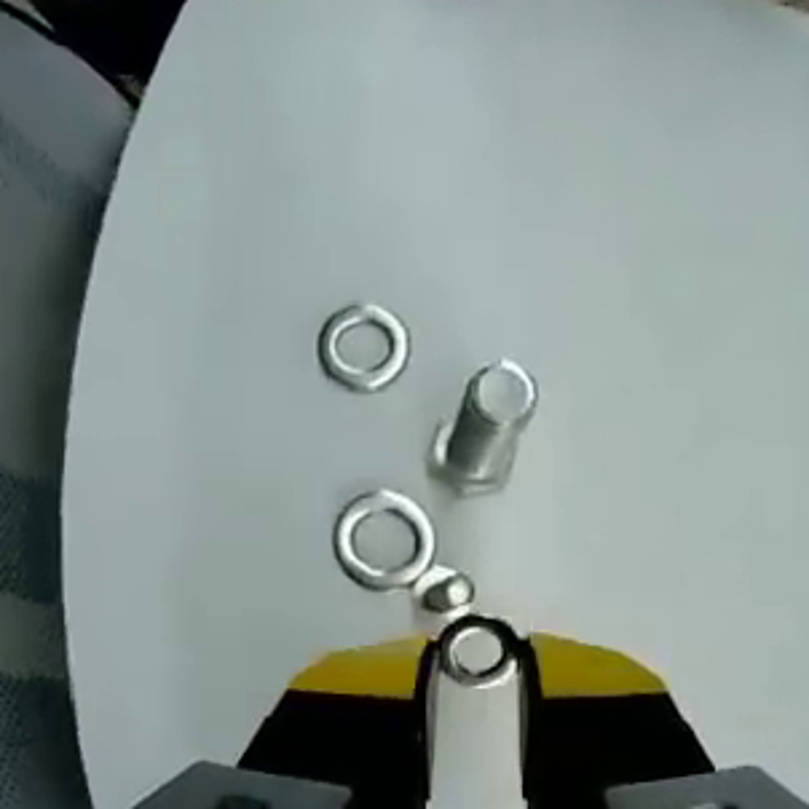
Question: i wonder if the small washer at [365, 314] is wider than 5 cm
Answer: no

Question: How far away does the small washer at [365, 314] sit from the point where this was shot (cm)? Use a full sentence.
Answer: The small washer at [365, 314] is at a depth of 22.9 cm.

